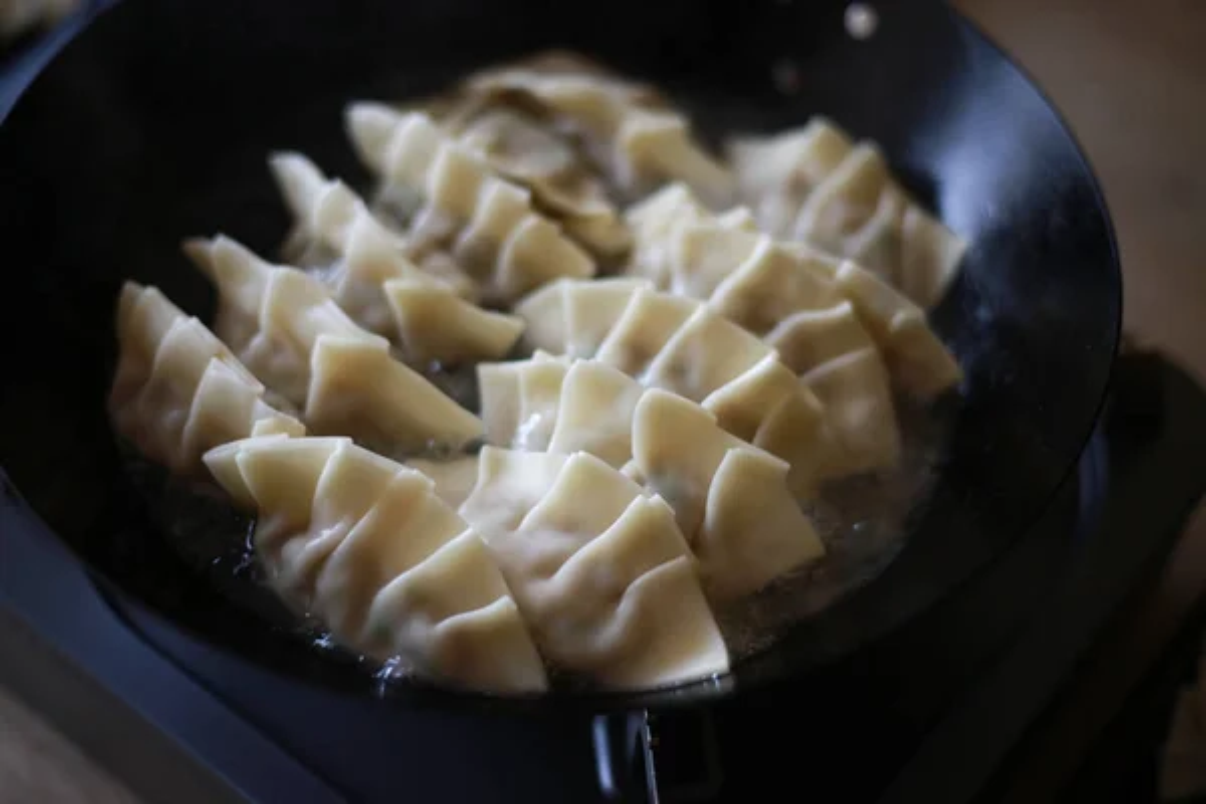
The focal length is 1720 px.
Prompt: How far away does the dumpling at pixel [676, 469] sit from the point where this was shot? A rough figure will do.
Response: 380 mm

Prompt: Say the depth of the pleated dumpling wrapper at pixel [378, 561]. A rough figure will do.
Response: 361 mm

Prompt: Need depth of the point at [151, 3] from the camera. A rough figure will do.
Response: 433 mm

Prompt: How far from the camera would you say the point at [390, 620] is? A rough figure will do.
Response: 353 mm

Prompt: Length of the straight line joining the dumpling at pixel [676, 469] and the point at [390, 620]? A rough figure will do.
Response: 72 mm

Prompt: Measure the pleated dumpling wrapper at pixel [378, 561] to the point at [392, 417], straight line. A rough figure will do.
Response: 50 mm

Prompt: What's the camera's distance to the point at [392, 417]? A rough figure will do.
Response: 401 mm

